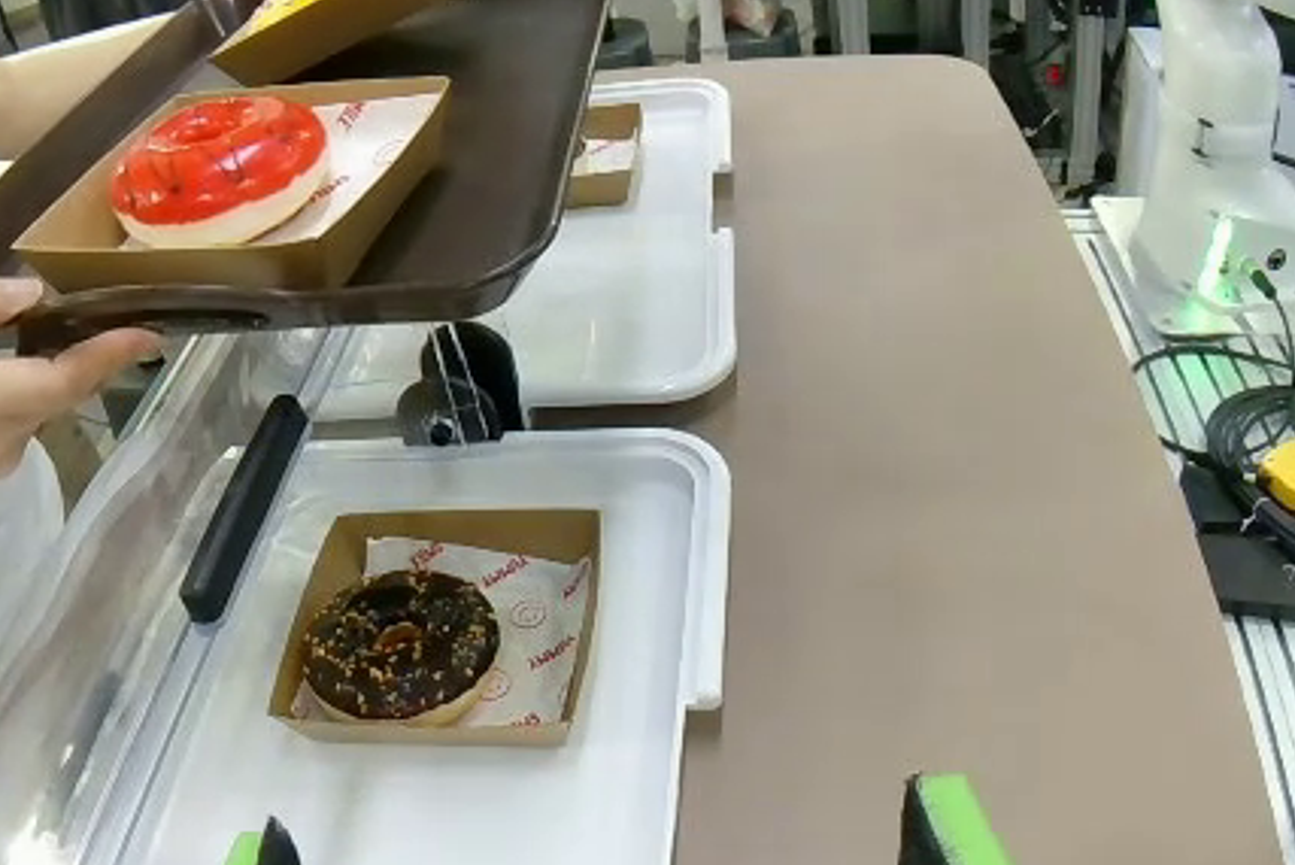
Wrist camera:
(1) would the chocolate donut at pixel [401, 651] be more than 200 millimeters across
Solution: no
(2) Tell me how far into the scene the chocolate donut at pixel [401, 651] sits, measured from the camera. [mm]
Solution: 506 millimeters
